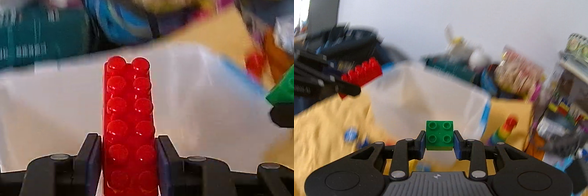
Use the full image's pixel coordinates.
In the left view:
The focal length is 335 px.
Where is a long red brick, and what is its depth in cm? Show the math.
Location: (129, 130)
Edges: (103, 131), (155, 131)
Span in pixels = 155 - 103 = 52 px
Physical span ≈ 2.1 cm
Distance = focal length · physical span / span in pixels = 335 · 2.1 / 52 = 13.5 cm
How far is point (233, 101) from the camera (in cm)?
34.7
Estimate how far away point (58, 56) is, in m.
0.601
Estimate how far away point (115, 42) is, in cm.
65.3
